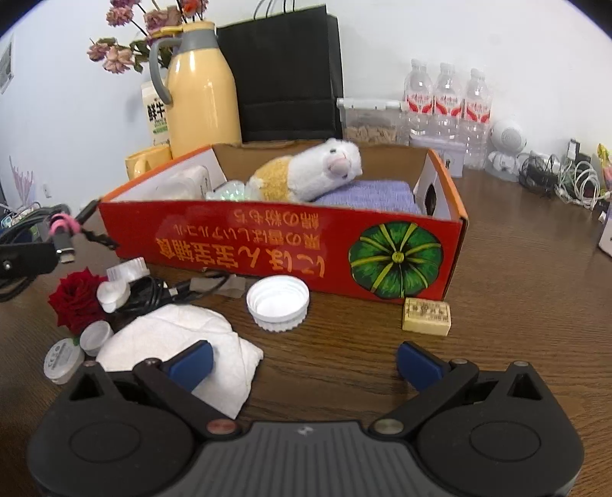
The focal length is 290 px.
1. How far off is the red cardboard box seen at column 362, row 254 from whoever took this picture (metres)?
0.17 metres
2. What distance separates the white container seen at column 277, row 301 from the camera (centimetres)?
18 centimetres
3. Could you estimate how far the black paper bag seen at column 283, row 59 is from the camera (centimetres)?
42 centimetres
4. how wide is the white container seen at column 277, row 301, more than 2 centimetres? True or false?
True
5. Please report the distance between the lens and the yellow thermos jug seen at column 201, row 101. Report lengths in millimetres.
385 millimetres
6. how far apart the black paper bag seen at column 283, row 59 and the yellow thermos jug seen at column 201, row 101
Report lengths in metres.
0.18 metres
